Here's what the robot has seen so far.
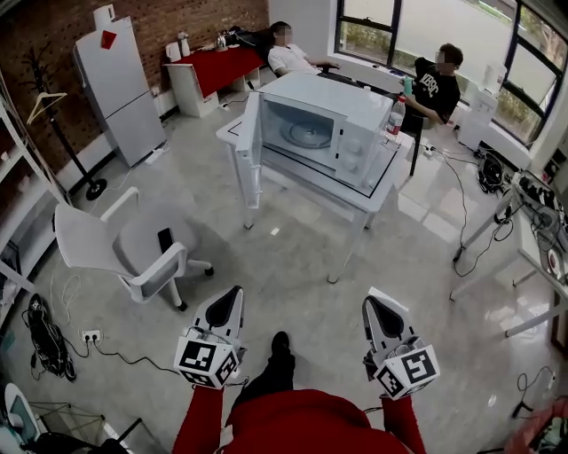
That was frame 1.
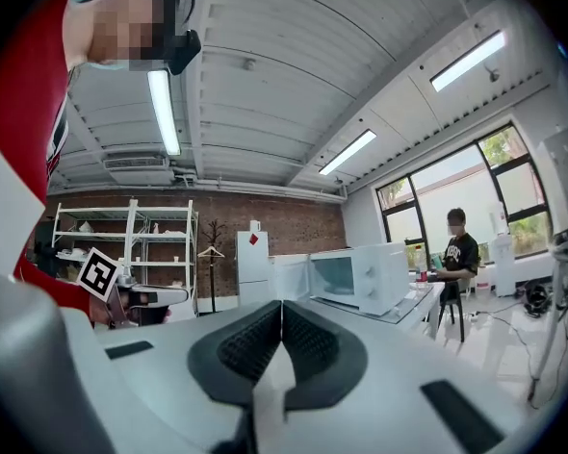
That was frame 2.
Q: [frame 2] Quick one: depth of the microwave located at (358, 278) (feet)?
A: 1.6 feet
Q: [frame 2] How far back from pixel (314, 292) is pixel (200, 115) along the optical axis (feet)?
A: 2.2 feet
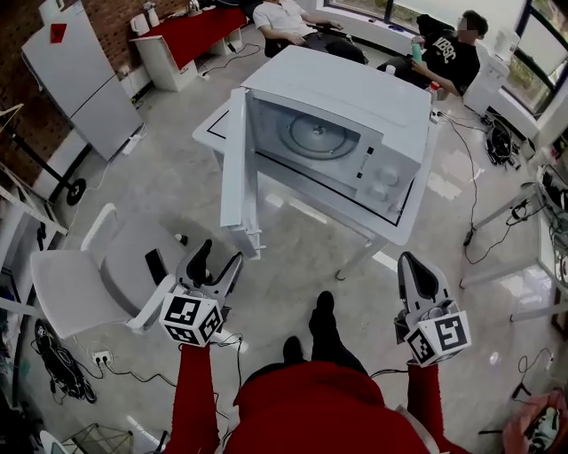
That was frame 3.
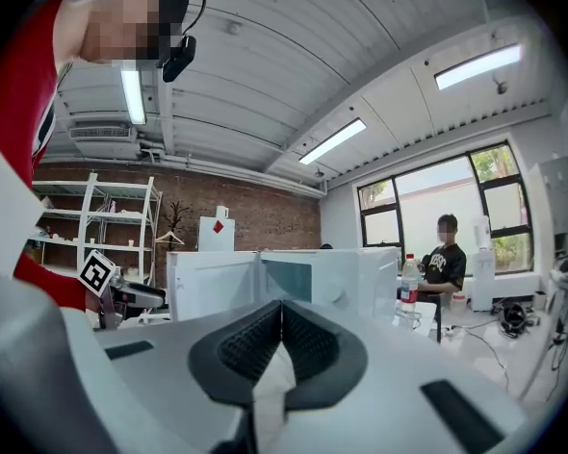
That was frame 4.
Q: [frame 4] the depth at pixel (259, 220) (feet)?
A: 10.0 feet
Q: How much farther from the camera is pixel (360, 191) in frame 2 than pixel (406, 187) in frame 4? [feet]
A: 3.7 feet
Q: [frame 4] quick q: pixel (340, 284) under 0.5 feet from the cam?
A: No
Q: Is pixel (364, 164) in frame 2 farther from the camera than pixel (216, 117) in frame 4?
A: Yes
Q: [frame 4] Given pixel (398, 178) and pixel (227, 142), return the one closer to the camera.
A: Pixel (227, 142)
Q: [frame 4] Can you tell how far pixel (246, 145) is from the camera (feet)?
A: 7.7 feet
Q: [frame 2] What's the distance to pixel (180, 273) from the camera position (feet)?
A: 7.4 feet
